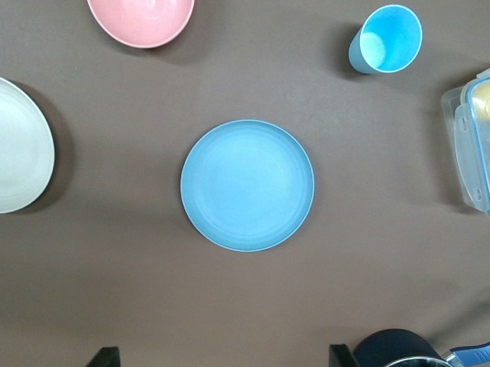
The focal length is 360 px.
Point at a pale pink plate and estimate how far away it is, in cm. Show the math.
Location: (140, 23)
Endpoints: (99, 24), (186, 24)
Apparent span = 186 - 99 = 87 px
Real span: about 10.8 cm
Distance = focal length * real span / apparent span = 360 * 10.8 / 87 = 44.7 cm
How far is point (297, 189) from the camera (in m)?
0.552
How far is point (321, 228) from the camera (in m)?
0.574
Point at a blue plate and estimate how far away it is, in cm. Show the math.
Location: (248, 178)
Endpoints: (181, 185), (313, 185)
Apparent span = 313 - 181 = 132 px
Real span: about 20.1 cm
Distance = focal length * real span / apparent span = 360 * 20.1 / 132 = 54.8 cm
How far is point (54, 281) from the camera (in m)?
0.580
